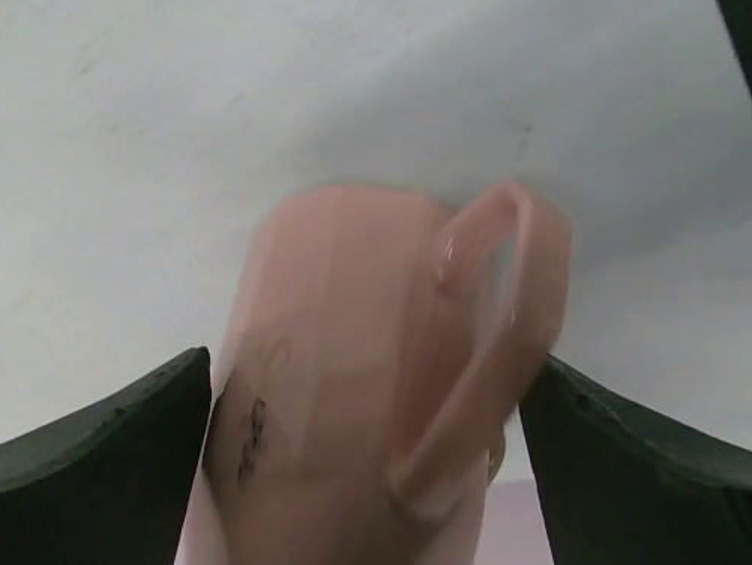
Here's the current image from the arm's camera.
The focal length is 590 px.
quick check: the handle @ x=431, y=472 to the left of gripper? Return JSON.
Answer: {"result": false}
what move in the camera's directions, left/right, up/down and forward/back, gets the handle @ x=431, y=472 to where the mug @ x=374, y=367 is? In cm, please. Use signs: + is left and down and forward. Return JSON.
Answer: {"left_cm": 1.2, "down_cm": -2.0, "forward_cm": 0.9}
